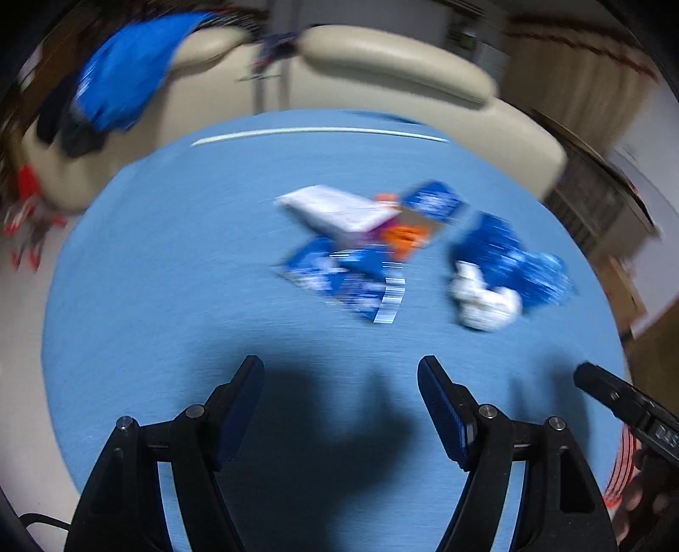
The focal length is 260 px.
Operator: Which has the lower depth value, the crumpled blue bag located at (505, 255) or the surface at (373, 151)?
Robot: The crumpled blue bag located at (505, 255), I think.
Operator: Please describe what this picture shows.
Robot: The picture shows a blue-covered table holding a small pile of wrappers and a box, a crumpled blue item and a white wad, with black gripper jaws in the foreground and a sofa behind.
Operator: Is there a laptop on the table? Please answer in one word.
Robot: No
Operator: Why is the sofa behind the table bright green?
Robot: The sofa is not bright green; it is cream-coloured.
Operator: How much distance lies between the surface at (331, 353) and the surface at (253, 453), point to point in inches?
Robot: ~3.2 inches
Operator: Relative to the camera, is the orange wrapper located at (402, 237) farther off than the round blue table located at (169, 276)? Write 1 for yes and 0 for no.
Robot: 1
